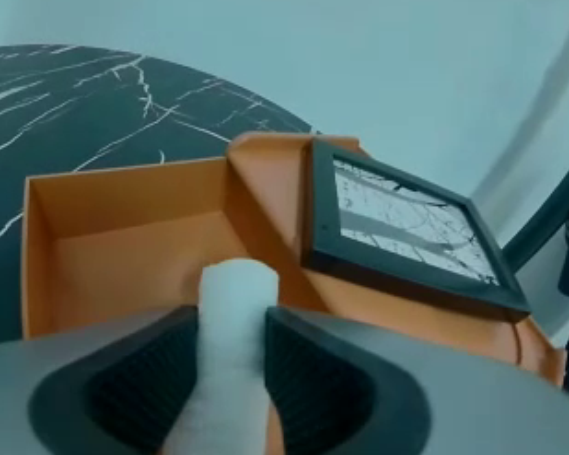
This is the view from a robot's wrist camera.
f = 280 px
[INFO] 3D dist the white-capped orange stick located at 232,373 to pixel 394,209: 5.4 inches
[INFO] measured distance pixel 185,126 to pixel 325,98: 11.9 inches
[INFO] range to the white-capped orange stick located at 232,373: 4.2 inches
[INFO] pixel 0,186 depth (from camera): 6.1 inches
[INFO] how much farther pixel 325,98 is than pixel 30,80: 9.9 inches
